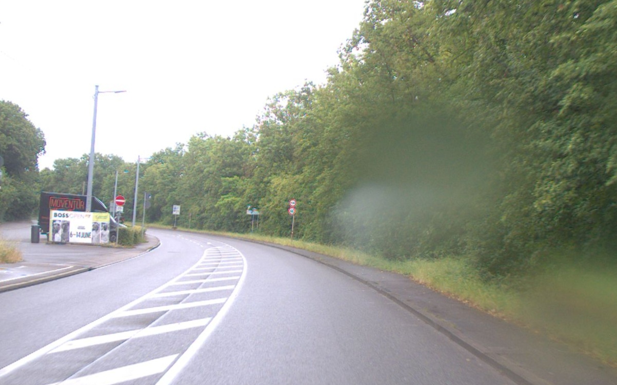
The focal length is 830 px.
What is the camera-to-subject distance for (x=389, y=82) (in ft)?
162

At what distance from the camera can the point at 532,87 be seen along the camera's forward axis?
17.0 metres

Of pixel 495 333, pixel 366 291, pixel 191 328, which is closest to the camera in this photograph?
pixel 495 333

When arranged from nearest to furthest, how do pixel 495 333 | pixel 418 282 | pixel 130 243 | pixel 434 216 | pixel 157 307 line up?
pixel 495 333 → pixel 157 307 → pixel 418 282 → pixel 434 216 → pixel 130 243

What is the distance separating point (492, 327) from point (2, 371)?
722 centimetres

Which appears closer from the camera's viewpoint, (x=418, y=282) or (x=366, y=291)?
(x=366, y=291)

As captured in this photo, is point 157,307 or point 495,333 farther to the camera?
point 157,307

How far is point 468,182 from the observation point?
95.0 ft

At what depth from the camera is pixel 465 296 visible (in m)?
18.0

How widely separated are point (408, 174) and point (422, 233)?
7.71 feet

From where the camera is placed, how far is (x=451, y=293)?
19.4m

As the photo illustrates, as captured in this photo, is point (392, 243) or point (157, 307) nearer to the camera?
point (157, 307)

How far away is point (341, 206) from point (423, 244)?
23.0m

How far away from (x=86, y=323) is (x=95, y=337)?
214 centimetres

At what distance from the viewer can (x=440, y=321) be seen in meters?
13.4

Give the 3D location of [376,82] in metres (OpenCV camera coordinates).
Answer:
(3.99, -6.14, 48.70)

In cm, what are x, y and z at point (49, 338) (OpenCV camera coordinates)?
(-359, 194, 1155)

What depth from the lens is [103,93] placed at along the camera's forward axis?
51302 millimetres

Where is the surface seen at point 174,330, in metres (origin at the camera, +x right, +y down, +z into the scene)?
(-2.06, 2.03, 12.73)

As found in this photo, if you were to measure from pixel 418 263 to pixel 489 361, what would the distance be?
729 inches

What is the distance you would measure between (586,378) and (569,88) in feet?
27.6

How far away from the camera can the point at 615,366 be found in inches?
360

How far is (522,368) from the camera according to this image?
8.83 meters
